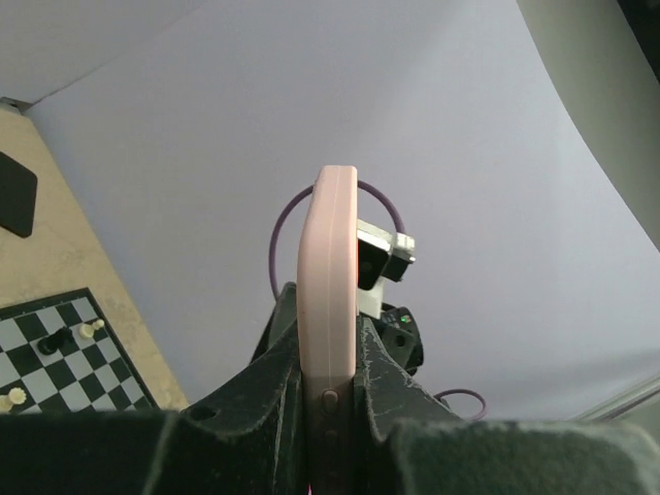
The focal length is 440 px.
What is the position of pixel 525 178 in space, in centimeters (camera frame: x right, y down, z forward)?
(37.5, -13.1, 82.6)

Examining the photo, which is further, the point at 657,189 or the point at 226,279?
the point at 657,189

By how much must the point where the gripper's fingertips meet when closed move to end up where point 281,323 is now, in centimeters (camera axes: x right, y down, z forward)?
(-3.2, 2.1, 12.8)

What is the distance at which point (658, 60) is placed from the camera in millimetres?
2012

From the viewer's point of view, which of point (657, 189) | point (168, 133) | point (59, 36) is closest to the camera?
point (59, 36)

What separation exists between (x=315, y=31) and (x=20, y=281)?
2.118 feet

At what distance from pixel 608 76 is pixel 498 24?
1.64 meters

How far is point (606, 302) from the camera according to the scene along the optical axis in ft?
2.61

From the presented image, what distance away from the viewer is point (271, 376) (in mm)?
92

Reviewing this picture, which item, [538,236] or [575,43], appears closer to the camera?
[538,236]

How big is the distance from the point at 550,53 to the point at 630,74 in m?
0.41

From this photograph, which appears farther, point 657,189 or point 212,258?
point 657,189

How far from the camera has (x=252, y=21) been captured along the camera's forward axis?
857 millimetres

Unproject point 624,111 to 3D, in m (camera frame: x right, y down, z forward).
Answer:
(1.423, -0.656, 2.041)

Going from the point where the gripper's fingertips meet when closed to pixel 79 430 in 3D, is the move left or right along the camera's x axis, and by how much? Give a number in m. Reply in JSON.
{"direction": "left", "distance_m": 0.020}

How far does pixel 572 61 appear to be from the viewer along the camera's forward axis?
2.05 metres

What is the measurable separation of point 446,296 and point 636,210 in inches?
69.68

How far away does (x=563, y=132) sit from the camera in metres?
0.82

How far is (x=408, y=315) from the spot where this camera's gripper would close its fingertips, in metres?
0.26

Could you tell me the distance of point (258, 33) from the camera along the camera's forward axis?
0.86 metres

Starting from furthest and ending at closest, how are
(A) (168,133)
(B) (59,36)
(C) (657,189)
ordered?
(C) (657,189)
(A) (168,133)
(B) (59,36)

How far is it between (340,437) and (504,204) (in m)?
0.81

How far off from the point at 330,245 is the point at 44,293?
71.0cm

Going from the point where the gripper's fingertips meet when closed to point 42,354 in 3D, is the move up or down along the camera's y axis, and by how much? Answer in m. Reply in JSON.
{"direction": "down", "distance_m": 0.110}

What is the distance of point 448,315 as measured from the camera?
833 millimetres

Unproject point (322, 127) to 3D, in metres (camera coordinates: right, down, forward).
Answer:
(-0.014, -0.230, 0.854)

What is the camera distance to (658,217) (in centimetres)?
204.0
